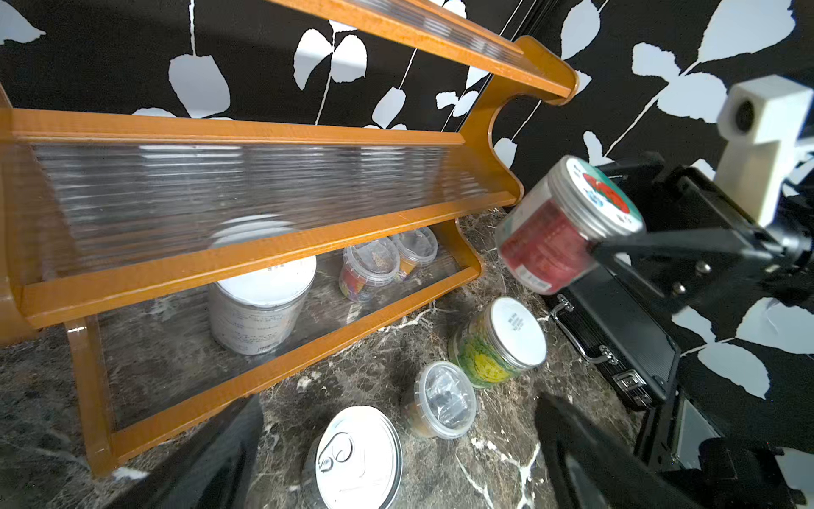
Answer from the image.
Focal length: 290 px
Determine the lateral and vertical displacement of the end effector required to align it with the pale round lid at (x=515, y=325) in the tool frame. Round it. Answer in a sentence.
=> The gripper should go 6 inches to the right and 6 inches down.
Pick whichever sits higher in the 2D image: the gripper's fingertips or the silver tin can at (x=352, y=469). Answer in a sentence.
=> The gripper's fingertips are higher in the 2D image.
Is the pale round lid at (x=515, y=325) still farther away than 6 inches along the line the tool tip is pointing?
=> Yes.
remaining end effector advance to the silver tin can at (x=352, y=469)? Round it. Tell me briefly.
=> 3 inches or so.
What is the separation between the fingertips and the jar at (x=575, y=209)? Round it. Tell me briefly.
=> It's 7 inches.
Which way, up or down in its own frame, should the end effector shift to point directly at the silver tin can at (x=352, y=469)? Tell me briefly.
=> Move the gripper down.
